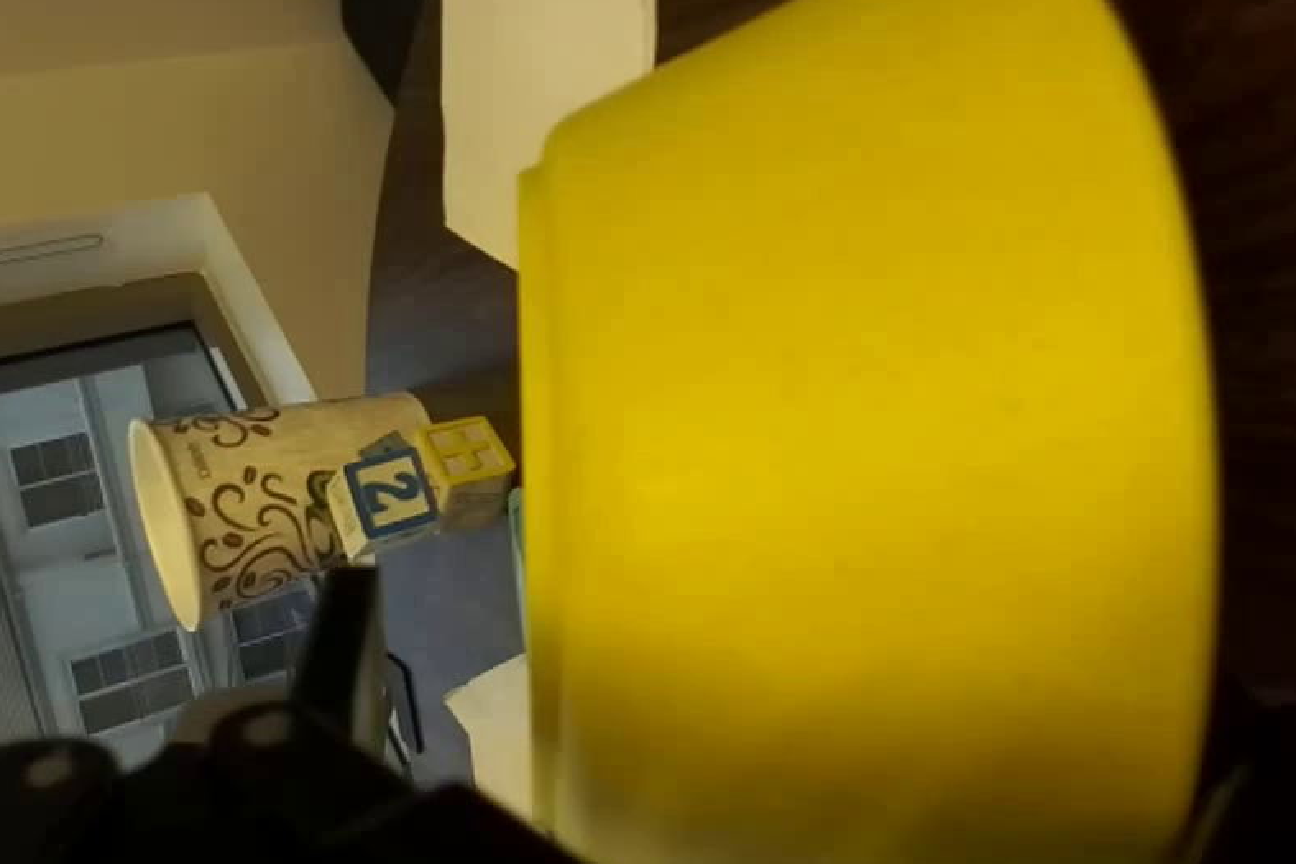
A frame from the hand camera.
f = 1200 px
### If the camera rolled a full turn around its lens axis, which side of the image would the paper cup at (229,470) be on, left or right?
Left.

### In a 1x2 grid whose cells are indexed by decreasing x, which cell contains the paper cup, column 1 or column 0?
Column 1.

